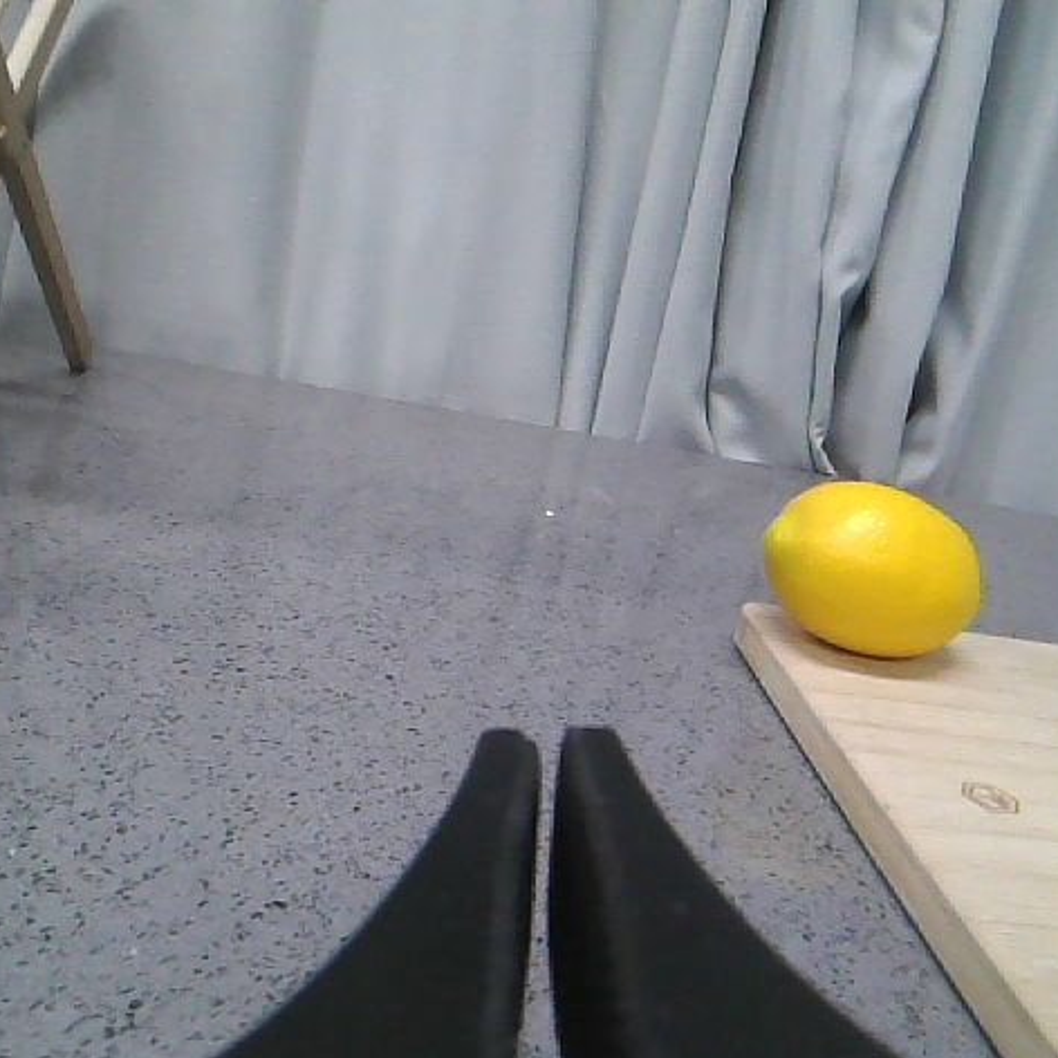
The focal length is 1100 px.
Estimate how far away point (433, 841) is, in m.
0.089
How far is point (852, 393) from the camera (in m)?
0.789
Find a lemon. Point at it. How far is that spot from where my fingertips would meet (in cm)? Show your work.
Where the fingertips would meet: pixel (547, 807), depth ≈ 11.6 cm
Lemon: pixel (870, 565), depth ≈ 39.3 cm
Ahead = object depth - fingertip depth = 39.3 - 11.6 = 27.7 cm
Right of the fingertips ≈ 11.4 cm
Down from the fingertips ≈ -0.7 cm
Distance = √(ahead² + right² + down²) = √(27.7² + 11.4² + (-0.7)²) = 30.0 cm
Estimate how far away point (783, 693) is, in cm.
40.2
